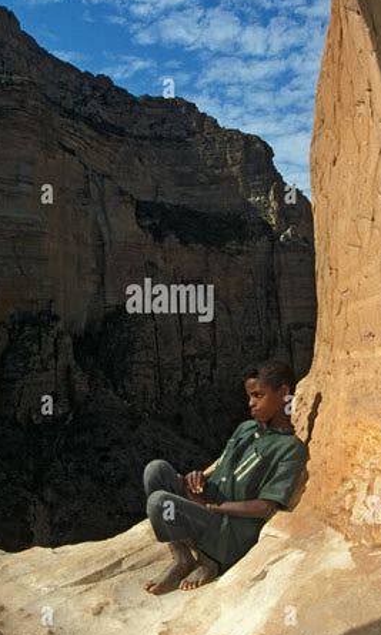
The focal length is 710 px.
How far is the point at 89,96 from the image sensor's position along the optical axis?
36.6m

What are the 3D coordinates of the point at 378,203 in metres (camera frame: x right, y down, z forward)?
(0.90, -0.54, 3.43)

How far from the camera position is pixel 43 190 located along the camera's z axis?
27.0m

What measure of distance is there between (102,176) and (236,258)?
7329 mm

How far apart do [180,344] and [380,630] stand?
94.4ft

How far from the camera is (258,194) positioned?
36.9m

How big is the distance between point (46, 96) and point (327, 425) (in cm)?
2887

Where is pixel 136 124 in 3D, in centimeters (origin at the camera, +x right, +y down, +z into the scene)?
(-285, -1005, 3724)

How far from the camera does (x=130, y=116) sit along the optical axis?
37403mm

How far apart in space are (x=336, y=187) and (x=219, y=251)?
95.8 feet

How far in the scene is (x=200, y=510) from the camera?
13.6ft

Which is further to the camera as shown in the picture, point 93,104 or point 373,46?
point 93,104

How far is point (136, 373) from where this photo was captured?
2925 centimetres

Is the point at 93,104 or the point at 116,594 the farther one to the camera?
the point at 93,104

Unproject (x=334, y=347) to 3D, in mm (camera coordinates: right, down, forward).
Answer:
(806, 168, 3995)

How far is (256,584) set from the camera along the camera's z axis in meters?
3.39

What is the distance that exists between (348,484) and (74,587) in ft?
6.19

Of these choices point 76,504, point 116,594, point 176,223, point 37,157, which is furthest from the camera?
point 176,223

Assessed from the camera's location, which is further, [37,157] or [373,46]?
[37,157]

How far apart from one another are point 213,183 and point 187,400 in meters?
12.4

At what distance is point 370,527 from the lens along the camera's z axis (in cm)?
310

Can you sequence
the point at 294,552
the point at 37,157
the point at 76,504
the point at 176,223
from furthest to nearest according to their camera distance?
1. the point at 176,223
2. the point at 37,157
3. the point at 76,504
4. the point at 294,552

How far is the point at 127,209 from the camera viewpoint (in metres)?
30.8
